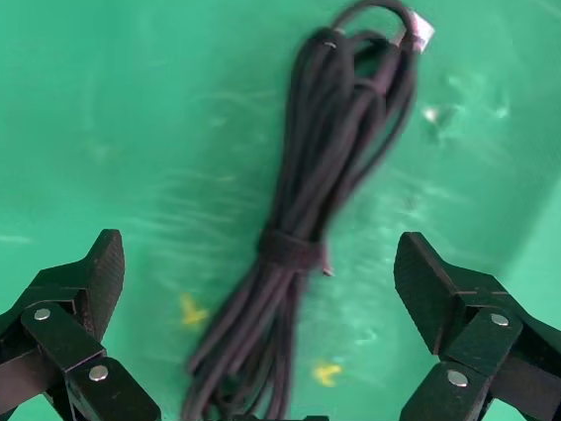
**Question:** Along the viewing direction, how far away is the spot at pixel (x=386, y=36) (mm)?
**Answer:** 163

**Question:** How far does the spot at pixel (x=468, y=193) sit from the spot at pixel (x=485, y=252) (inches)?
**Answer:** 1.0

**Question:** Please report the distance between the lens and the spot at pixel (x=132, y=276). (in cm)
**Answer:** 16.0

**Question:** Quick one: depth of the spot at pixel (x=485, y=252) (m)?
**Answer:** 0.189

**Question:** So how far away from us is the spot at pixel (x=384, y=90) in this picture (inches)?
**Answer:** 6.4

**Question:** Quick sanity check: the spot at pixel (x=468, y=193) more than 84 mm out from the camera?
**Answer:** Yep.

